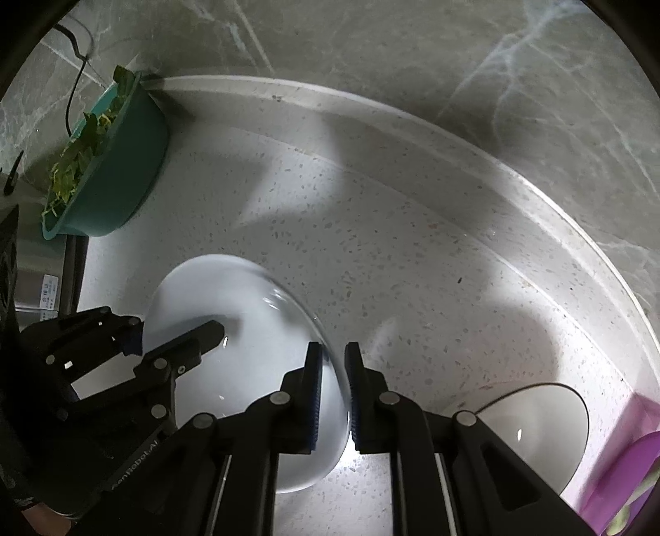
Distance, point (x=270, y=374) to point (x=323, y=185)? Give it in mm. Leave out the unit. 134
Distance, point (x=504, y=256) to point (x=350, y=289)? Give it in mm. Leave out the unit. 108
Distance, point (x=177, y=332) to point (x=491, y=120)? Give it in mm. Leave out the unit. 210
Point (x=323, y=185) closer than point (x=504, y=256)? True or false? False.
